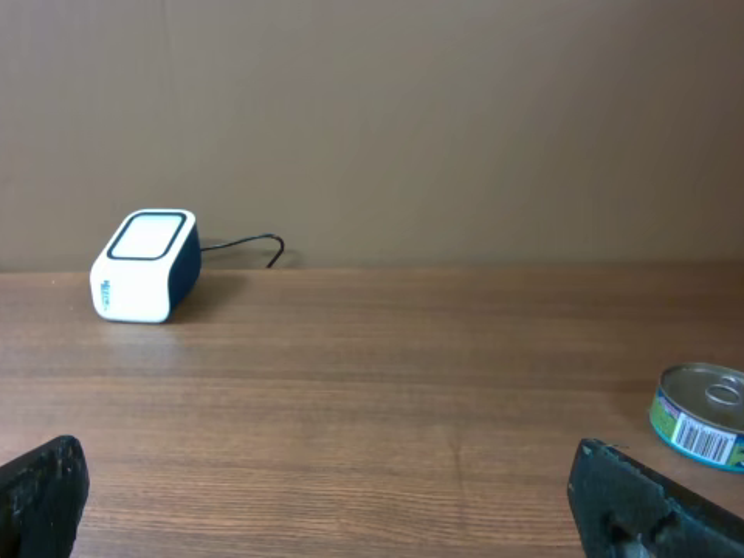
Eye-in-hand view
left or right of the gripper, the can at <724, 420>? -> right
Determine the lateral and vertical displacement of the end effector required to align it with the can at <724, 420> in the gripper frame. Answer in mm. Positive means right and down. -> [257, 149]
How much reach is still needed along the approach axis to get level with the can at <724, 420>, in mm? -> 187
